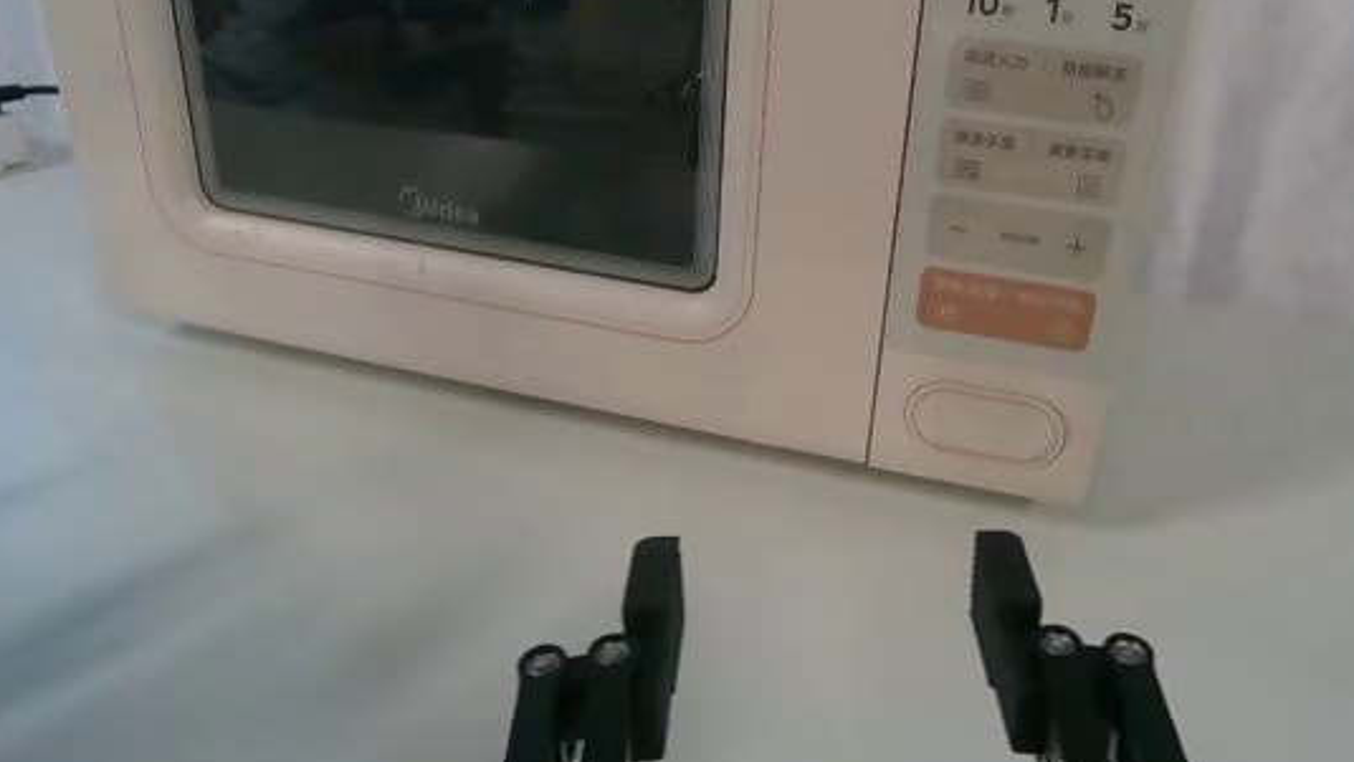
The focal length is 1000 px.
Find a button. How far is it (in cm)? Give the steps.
Location: (993, 424)
Opposite edges: (906, 409), (1063, 437)
Span in the image = √((1063 - 906)² + (437 - 409)²) = 159 px
Physical span ≈ 5.6 cm
Distance from the camera = focal length · physical span / span in the image = 1000 · 5.6 / 159 = 35.2 cm
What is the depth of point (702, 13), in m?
0.334
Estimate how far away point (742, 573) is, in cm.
34.0
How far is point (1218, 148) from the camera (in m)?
0.615
